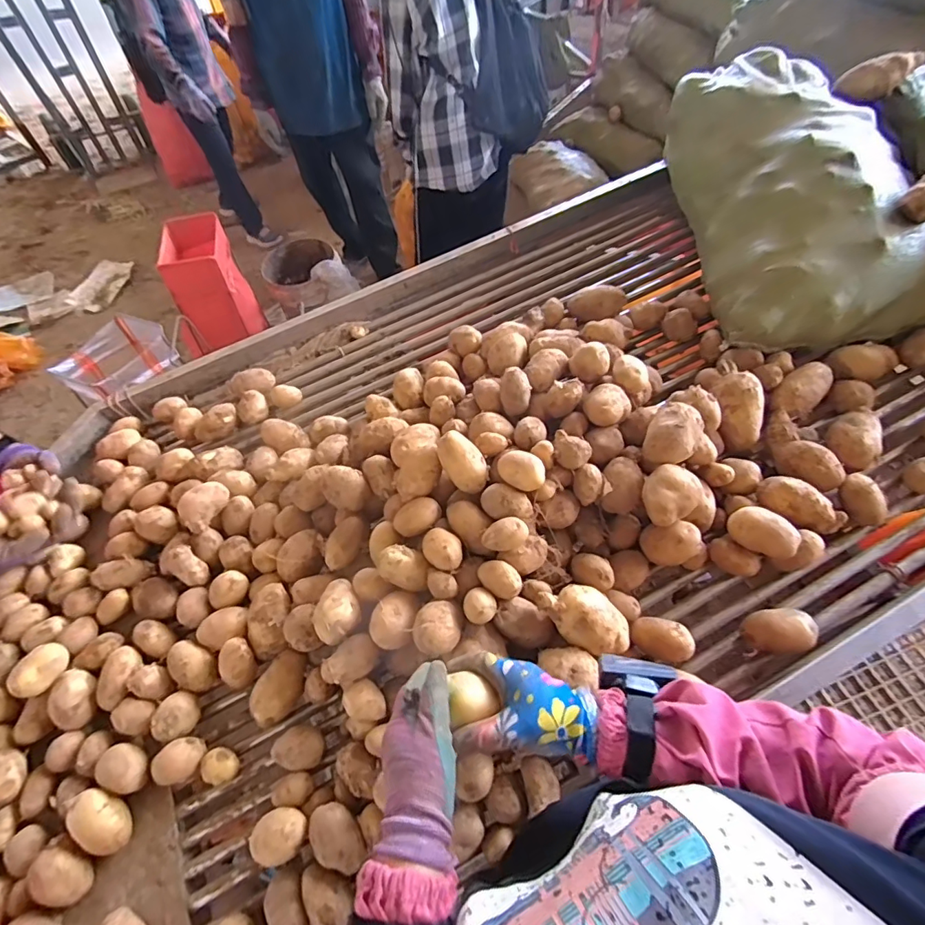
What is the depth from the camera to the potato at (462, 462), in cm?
70.2
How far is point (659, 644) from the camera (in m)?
0.62
